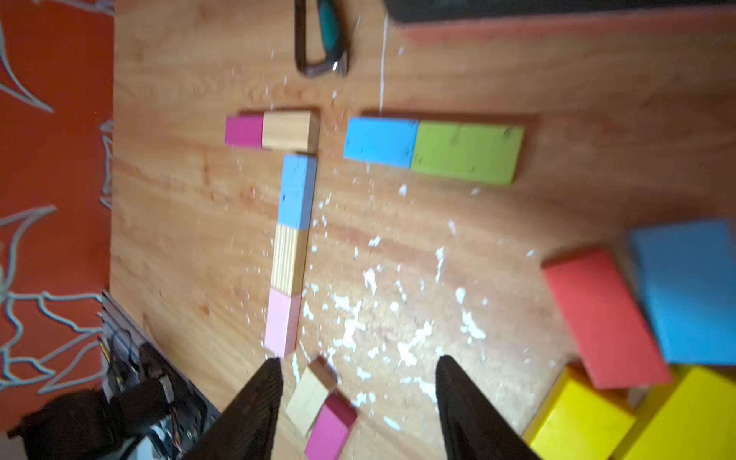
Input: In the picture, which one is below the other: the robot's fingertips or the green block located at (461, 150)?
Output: The robot's fingertips.
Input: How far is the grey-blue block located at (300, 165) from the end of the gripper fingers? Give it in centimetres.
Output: ~17.6 centimetres.
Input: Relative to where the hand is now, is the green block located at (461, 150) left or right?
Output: Right.
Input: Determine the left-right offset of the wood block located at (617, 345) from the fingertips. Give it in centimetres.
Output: Right: 12.5 centimetres.
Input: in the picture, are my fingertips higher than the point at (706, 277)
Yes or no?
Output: No.
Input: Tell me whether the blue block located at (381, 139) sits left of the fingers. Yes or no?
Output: No.
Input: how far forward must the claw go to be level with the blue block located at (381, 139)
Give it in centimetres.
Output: ~13.2 centimetres.
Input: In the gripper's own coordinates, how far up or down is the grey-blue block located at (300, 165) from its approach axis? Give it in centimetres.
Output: Up: 2.9 centimetres.
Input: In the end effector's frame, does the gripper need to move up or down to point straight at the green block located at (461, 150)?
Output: Up.
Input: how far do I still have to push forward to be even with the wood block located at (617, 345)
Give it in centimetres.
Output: ~2.7 centimetres.
